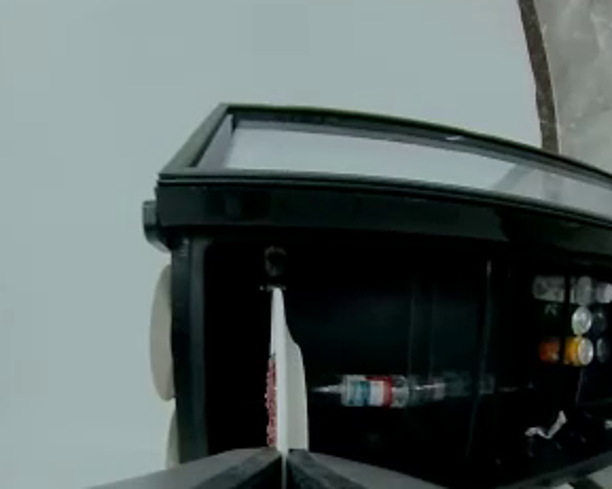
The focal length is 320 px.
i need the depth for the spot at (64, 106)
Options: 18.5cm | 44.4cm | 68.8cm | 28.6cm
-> 68.8cm
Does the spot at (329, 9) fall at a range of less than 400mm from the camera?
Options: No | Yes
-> No
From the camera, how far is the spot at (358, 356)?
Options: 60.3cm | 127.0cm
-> 60.3cm
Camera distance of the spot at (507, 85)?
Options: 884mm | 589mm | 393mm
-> 884mm
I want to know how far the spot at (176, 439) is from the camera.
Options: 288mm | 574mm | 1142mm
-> 288mm
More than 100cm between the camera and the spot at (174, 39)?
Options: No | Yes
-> No
